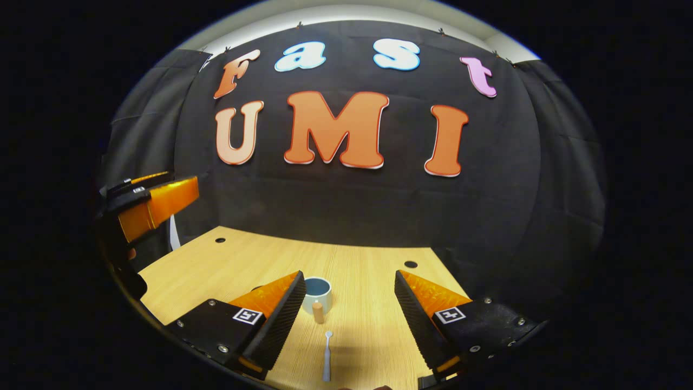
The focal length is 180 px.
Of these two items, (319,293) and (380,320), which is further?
(319,293)

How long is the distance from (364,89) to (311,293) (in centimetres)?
73.2

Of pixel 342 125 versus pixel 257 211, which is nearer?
pixel 342 125

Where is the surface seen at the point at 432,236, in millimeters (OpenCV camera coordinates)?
(347, 170, 632)

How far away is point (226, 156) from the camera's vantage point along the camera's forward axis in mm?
608

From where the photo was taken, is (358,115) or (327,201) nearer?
(358,115)

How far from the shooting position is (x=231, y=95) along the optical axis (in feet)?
1.729

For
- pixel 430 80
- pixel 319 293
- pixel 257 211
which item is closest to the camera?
pixel 319 293

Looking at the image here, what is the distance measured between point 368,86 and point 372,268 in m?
0.720

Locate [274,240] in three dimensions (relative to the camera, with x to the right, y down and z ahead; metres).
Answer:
(-0.325, 0.204, 0.702)

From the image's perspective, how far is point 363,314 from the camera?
0.339 meters

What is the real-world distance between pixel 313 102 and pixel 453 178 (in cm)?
58.7

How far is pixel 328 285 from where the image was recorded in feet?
1.124

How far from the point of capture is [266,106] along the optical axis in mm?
531

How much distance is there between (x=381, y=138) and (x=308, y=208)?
1.277ft

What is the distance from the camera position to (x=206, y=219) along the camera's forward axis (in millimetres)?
695

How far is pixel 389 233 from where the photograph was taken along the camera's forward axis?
0.650 metres

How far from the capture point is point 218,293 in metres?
0.316

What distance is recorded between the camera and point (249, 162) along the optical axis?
23.79 inches

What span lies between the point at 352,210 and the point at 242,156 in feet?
1.687

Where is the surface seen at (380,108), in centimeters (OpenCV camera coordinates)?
(11.0, -35.0, 50.1)

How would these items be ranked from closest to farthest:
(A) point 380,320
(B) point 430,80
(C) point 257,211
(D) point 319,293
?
(A) point 380,320
(D) point 319,293
(B) point 430,80
(C) point 257,211

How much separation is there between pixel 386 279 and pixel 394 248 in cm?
22.1
